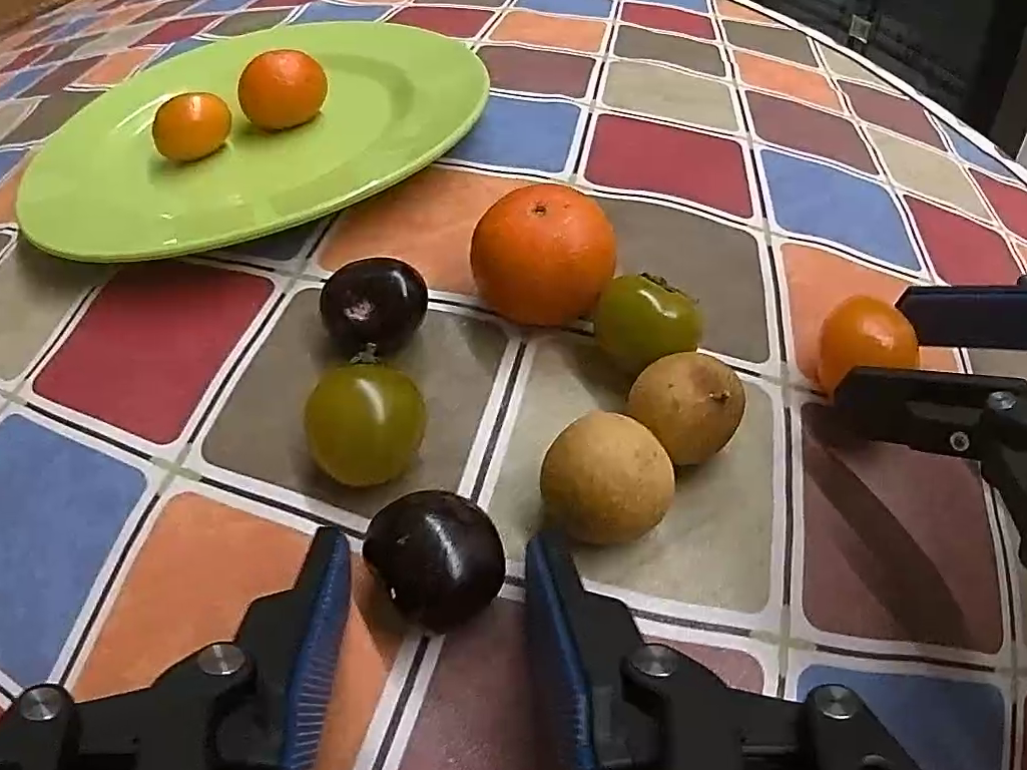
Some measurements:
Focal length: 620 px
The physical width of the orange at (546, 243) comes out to 39 millimeters.
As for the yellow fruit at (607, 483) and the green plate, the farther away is the green plate.
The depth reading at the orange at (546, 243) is 151 millimeters.
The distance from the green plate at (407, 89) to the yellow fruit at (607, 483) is 214 millimeters.
